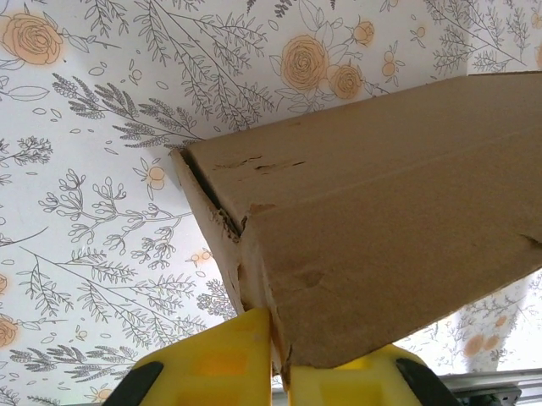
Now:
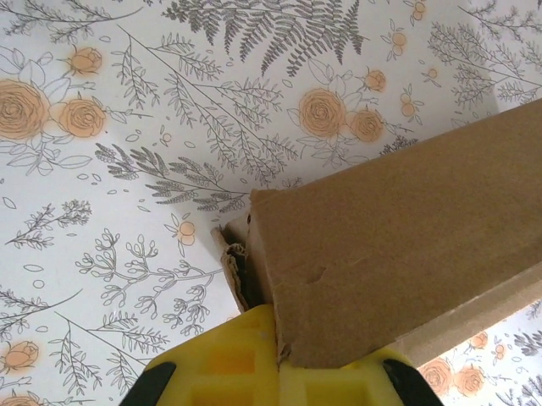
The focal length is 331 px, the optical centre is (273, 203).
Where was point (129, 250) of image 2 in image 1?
[96, 192]
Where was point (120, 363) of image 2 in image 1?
[90, 291]
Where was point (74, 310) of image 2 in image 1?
[40, 246]
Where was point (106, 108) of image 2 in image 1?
[62, 31]
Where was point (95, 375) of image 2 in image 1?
[66, 301]
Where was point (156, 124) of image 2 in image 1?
[124, 58]
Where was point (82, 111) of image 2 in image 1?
[32, 30]
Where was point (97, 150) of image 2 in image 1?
[55, 81]
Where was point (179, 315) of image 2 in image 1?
[146, 252]
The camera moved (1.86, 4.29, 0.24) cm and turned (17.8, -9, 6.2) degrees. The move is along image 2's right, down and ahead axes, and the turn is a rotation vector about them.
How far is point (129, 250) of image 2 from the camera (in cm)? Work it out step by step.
Same point in image 1: (96, 192)
Lens distortion: small
Without the rotation = (96, 192) rotated by (-17.8, 9, -6.2) degrees = (157, 311)
Parallax in y = 311 - 250 = 61 px
Pixels from centre = 311 - 203 = 108 px
Depth = (focal length * move down - pixels from centre * move ahead) / parallax = (331 * 4.29 - 108 * 0.24) / 61 = (1419.99 - 25.92) / 61 = 1394.07 / 61 = 22.9 cm
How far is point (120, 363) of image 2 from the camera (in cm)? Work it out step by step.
Same point in image 1: (90, 291)
Lens distortion: small
Without the rotation = (90, 291) rotated by (-17.8, 9, -6.2) degrees = (148, 423)
Parallax in y = 423 - 363 = 60 px
Pixels from centre = 423 - 203 = 220 px
Depth = (focal length * move down - pixels from centre * move ahead) / parallax = (331 * 4.29 - 220 * 0.24) / 60 = (1419.99 - 52.8) / 60 = 1367.19 / 60 = 22.8 cm
